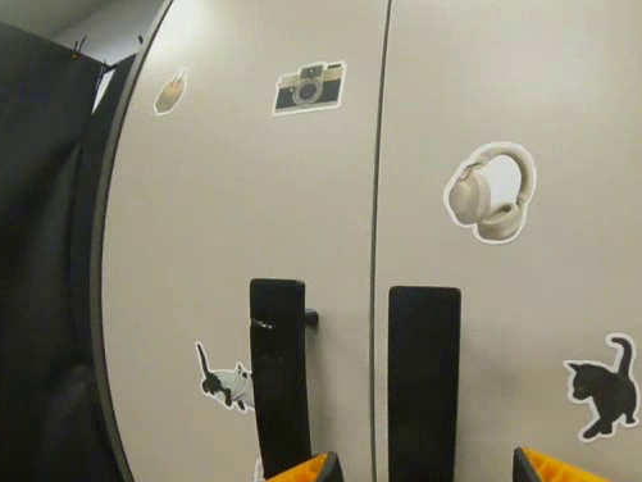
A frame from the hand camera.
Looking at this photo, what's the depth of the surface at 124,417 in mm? 310 mm
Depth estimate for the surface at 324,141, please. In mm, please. 235 mm
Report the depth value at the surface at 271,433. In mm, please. 184 mm
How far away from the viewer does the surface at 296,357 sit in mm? 182 mm
